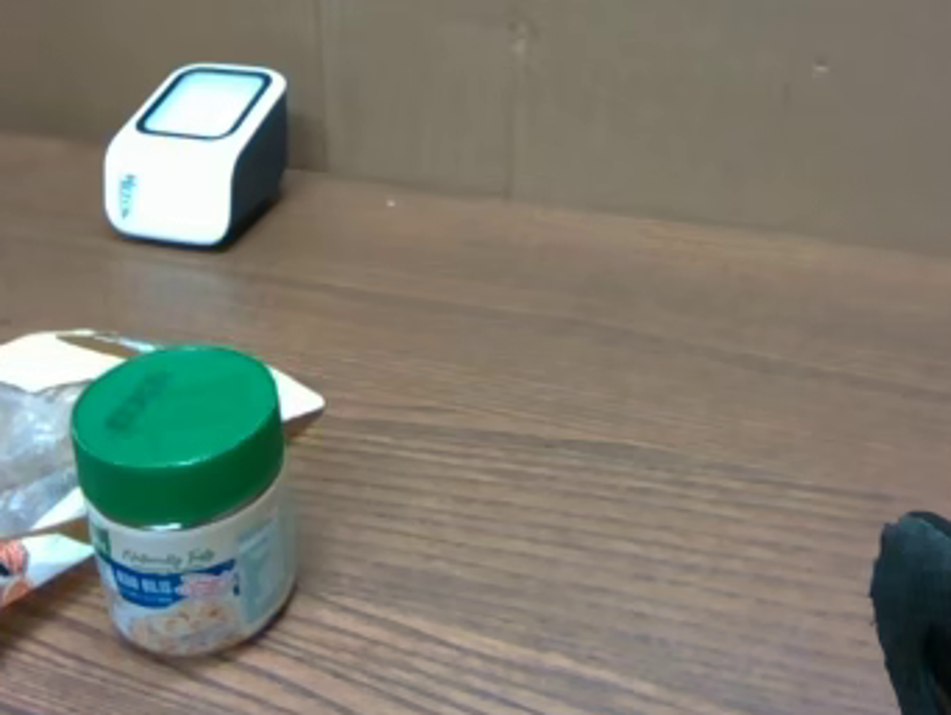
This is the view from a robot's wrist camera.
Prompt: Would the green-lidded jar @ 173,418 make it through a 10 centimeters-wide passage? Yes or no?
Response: Yes.

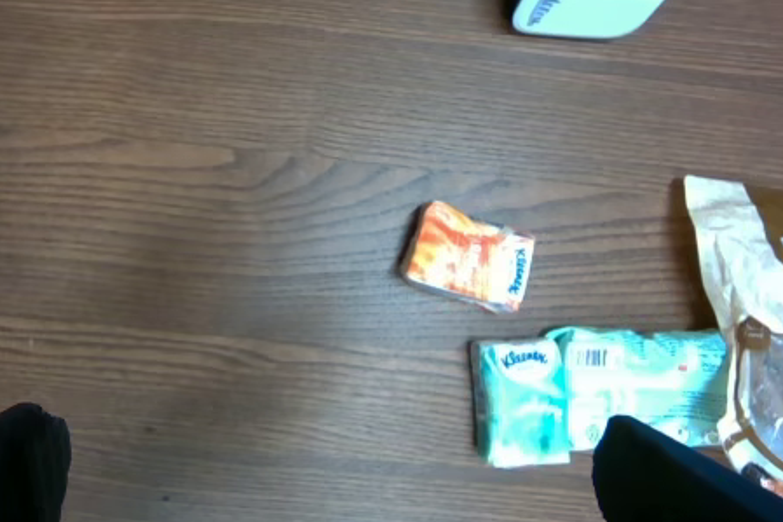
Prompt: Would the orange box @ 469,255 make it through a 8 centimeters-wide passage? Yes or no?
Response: Yes.

